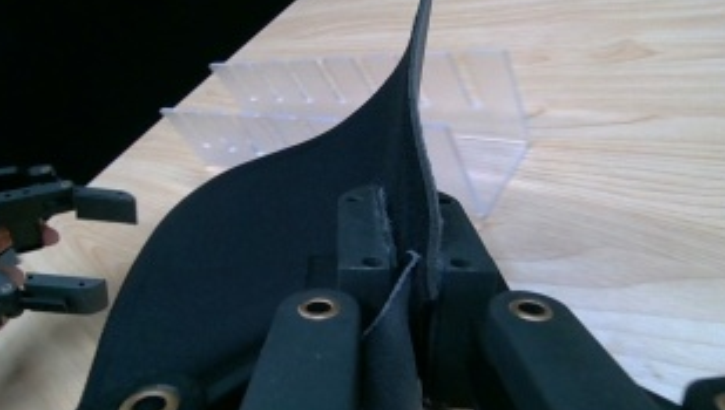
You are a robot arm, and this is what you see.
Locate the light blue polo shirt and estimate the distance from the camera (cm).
There isn't a light blue polo shirt in this view.
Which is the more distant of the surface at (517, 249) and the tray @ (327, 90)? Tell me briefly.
The more distant is the tray @ (327, 90).
